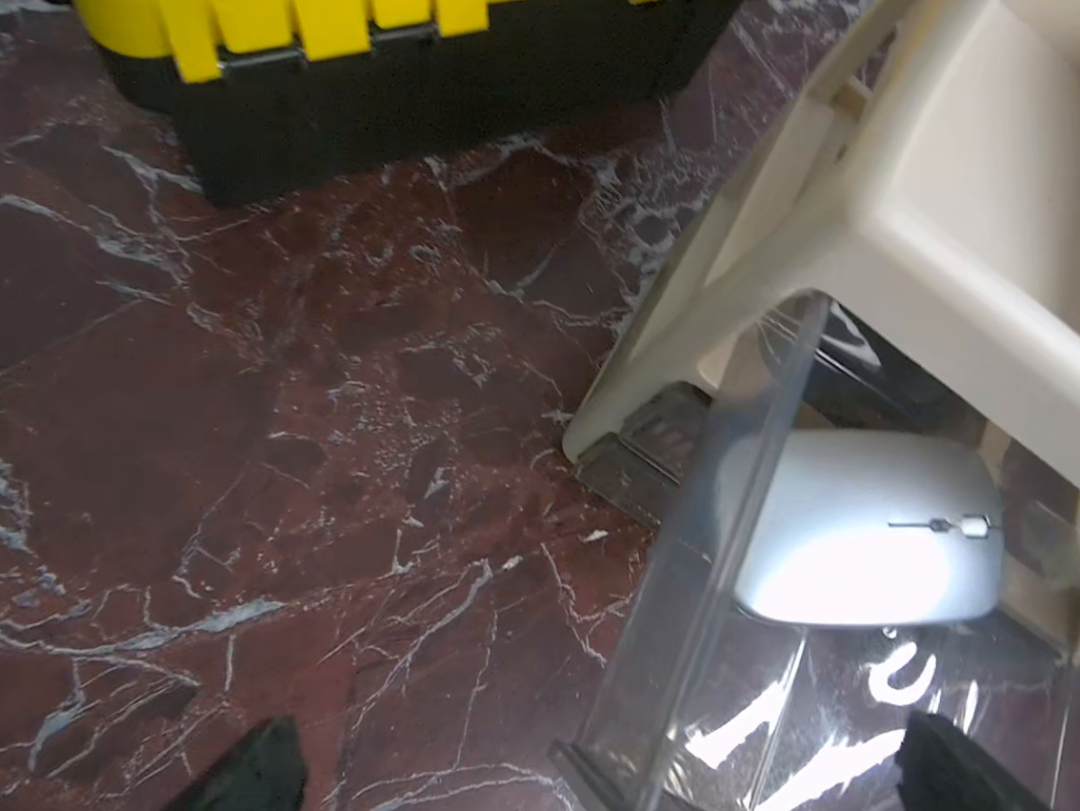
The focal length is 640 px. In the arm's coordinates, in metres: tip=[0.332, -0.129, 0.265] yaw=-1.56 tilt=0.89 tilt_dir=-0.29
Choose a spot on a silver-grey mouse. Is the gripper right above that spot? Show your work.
Silver-grey mouse: at (877, 535)
Going straight down, the gripper lands at: (423, 672)
Gap right in the image ~ 0.110 m
Gap up in the image ~ 0.042 m
Image right, in the arm's axes = (cos(yaw), sin(yaw)) = (cos(-1.56), sin(-1.56)) = (0.011, -1.000)
Image up, in the arm's axes = (-sin(yaw), cos(yaw)) = (1.000, 0.011)
Move = gap right * image right + gap up * image up = 0.110 * (0.011, -1.000) + 0.042 * (1.000, 0.011) = (0.043, -0.110) m
Target = tip + move = (0.332, -0.129) + (0.043, -0.110) = (0.375, -0.239) m
Distance to move = sqrt(0.043**2 + (-0.110)**2) = 0.118 m
Lined up (within 0.02 m)? 0.118 >= 0.02, so no
